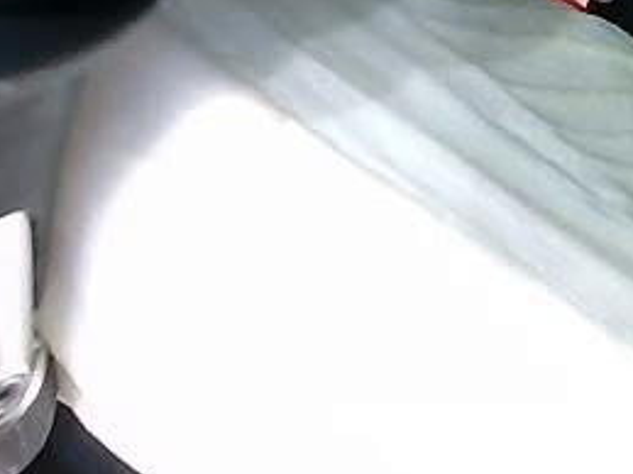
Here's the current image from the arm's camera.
Prompt: What is the true 3D distance from the surface at x=614, y=138 to the surface at x=213, y=69?
A: 4.0 cm B: 2.1 cm C: 1.1 cm D: 0.6 cm
Response: A

Prompt: camera to the surface at x=213, y=69 distance pls
A: 7.7 cm B: 12.7 cm C: 20.9 cm
Response: A

Prompt: Find the distance between the surface at x=309, y=331 and the surface at x=399, y=167.
Response: 1.8 cm.

Prompt: The surface at x=328, y=213 is how far from the surface at x=94, y=94?
A: 0.6 cm B: 2.7 cm C: 1.3 cm D: 5.7 cm
Response: B

Prompt: From the viewpoint of this shot, is the surface at x=94, y=94 under 5 cm away?
A: Yes B: No
Response: B

Prompt: How far from the camera would you say the surface at x=309, y=331 is?
A: 3.9 cm B: 7.7 cm C: 5.5 cm
Response: B

Prompt: i need the depth for the surface at x=328, y=213
A: 4.0 cm B: 7.3 cm C: 13.3 cm
Response: B

